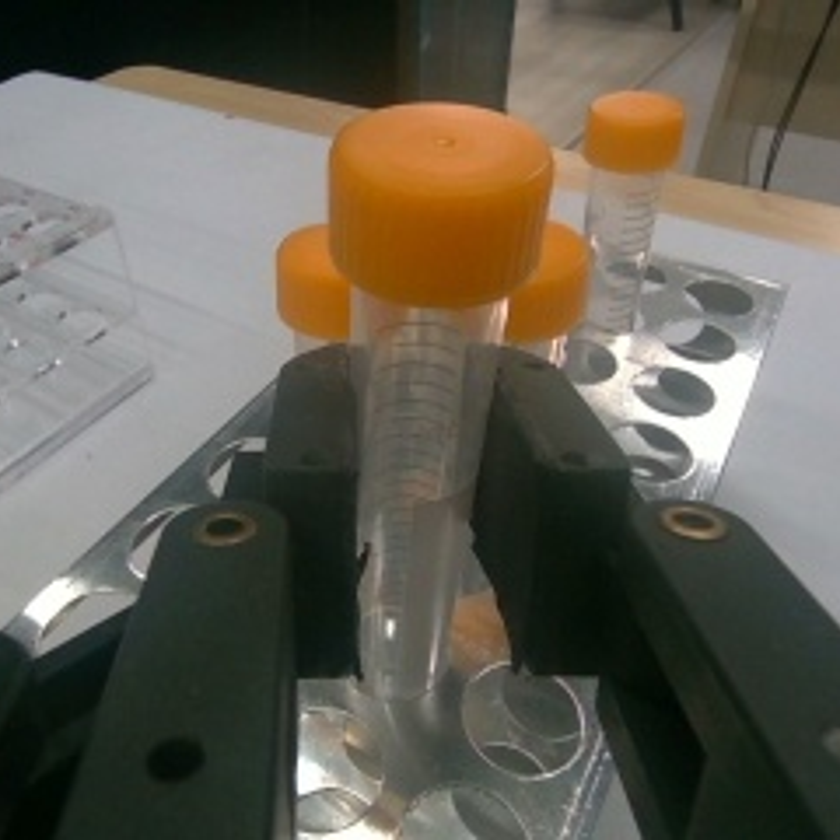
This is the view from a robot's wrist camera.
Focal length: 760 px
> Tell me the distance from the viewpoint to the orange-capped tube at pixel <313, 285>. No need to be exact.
Depth: 10 centimeters.
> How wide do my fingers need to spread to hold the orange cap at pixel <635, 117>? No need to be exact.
It's about 2 centimeters across.
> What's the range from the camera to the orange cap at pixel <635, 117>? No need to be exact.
16 centimeters or so.
